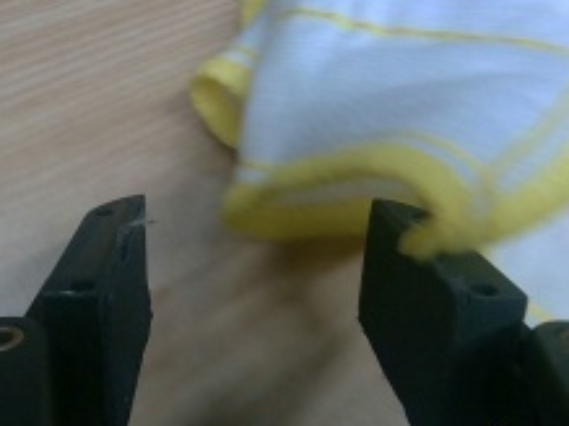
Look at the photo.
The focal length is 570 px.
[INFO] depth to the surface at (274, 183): 10.3 cm.
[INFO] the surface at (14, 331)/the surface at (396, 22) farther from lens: The surface at (396, 22).
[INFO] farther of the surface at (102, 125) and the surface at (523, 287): The surface at (102, 125).
